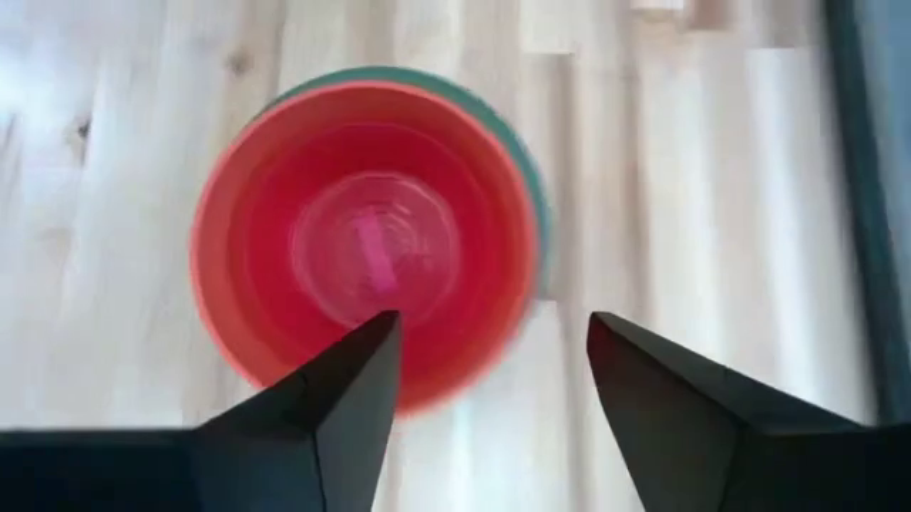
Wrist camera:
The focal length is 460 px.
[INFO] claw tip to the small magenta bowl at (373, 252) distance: 0.162m
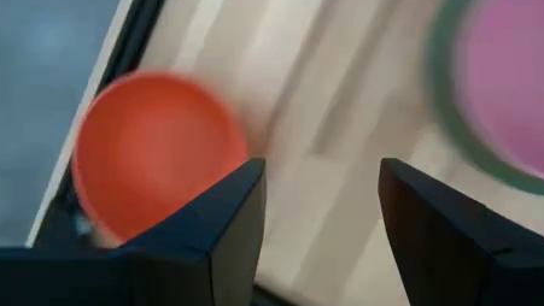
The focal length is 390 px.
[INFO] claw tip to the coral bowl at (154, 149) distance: 0.295m
